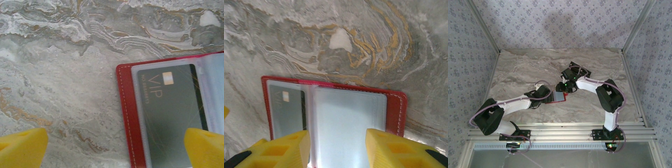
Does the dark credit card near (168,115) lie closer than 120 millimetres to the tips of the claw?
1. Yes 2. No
1
